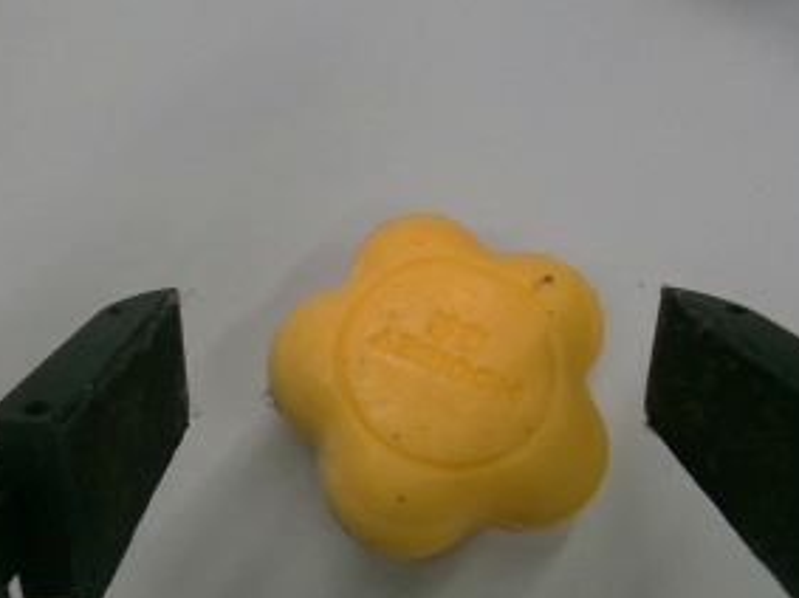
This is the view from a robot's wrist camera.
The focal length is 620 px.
Do you know how wide the yellow flower-shaped soap bar is (cm)? A rough figure will do. Tell me briefly.
Side to side, the width of the yellow flower-shaped soap bar is about 6 cm.
Where along the depth axis is the yellow flower-shaped soap bar, counting from the camera (cm)? A rough figure will do. Tell me briefly.
In camera coordinates, the yellow flower-shaped soap bar has a depth of 11 cm.
